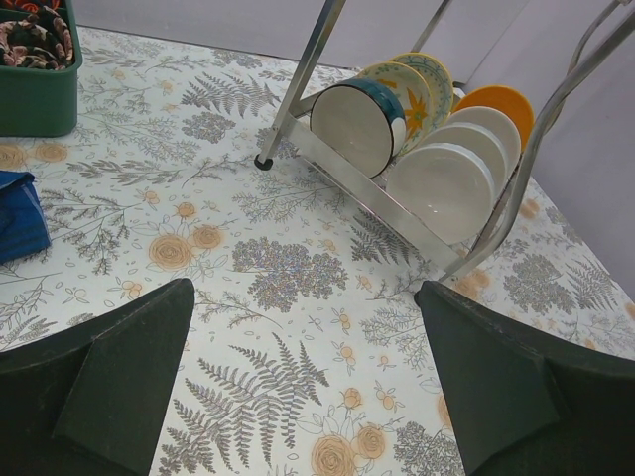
Would the hand remain short of the rack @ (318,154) following a 10 cm forward move along its axis? Write 1 for yes and 0 for no. Answer: 1
Horizontally speaking, is the green compartment tray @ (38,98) right of the tool tip? Write 1 for yes and 0 for no. Answer: 0
Check the distance from my fingertips to the blue cloth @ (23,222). [cm] Tell me briefly. Answer: The blue cloth lies roughly 28.7 cm from the fingertips.
so is the rack left of the tool tip or what
Write 1 for yes and 0 for no. Answer: 0
How far is the green compartment tray beyond where the jaws currently end, along the gripper axis (cm)? Use a full sentence. Answer: The approach depth from the fingertips to the green compartment tray is about 24.3 cm.
